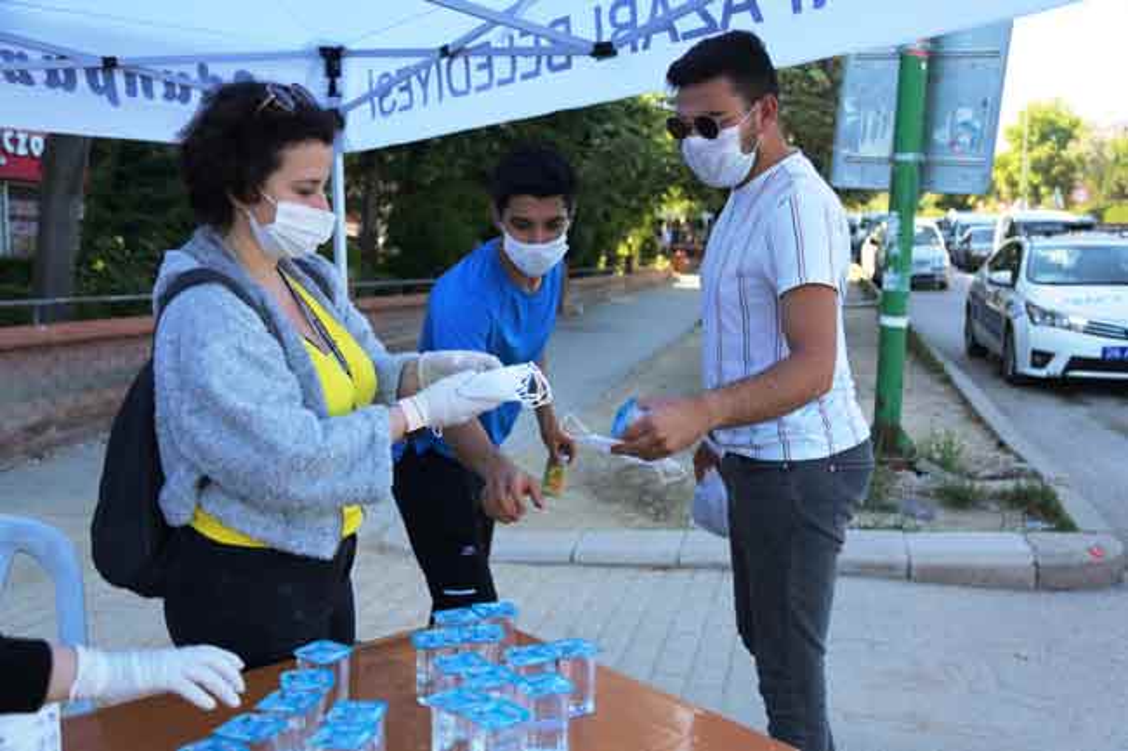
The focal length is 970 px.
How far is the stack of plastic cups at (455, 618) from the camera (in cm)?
195.3
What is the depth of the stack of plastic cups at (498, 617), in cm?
199.6
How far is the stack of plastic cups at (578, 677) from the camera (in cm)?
181.2
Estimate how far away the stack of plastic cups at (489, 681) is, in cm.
160.8
